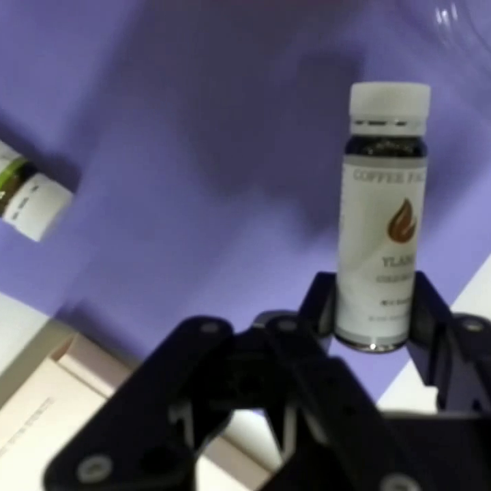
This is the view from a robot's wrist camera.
In the real world, how long is the bottles? In meters, please. Just the number.
Answer: 0.08
Let's figure out how wide the bottles is. In meters, please. Just the number.
Answer: 0.02
Estimate the distance between the camera and the bottles. In meters, please. Just the number.
Answer: 0.14
